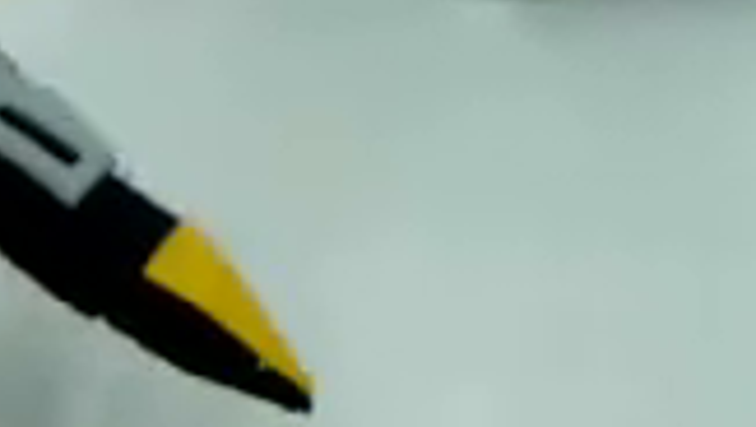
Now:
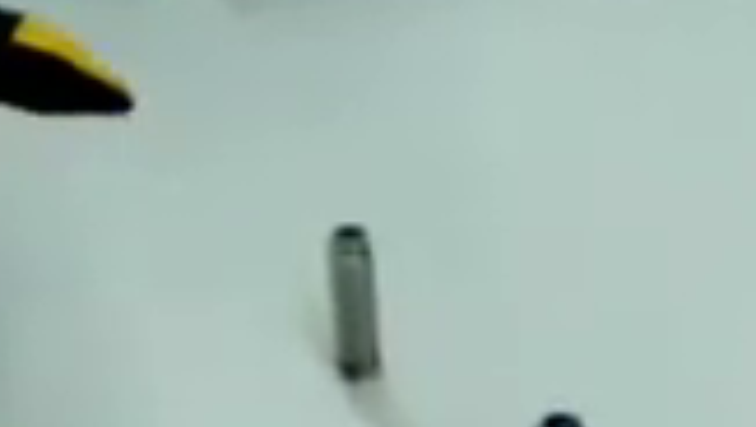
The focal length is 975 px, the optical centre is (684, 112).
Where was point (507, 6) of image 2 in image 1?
out of view
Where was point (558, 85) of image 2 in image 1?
out of view
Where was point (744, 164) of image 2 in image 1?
out of view
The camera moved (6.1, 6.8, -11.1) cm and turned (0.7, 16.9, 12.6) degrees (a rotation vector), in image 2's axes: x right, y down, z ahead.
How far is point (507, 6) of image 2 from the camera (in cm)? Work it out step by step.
Match in image 1: out of view, so can't triangulate
Estimated depth ≈ 62.6 cm
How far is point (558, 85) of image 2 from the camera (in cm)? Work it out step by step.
Match in image 1: out of view, so can't triangulate
Estimated depth ≈ 53.8 cm
